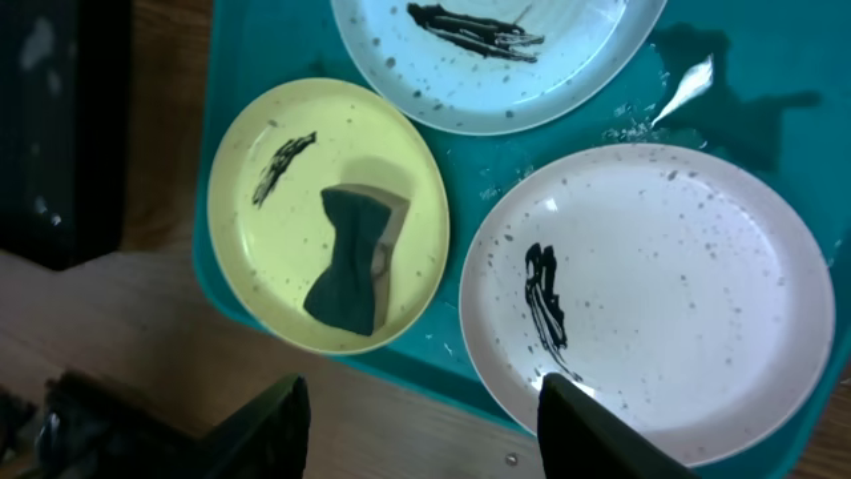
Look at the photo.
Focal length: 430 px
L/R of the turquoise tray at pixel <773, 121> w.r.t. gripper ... Right
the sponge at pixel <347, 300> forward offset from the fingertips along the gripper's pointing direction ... 168 mm
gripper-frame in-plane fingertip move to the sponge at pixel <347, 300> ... Left: 50 mm, down: 83 mm
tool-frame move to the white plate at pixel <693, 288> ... Right: 155 mm, down: 57 mm, forward: 141 mm
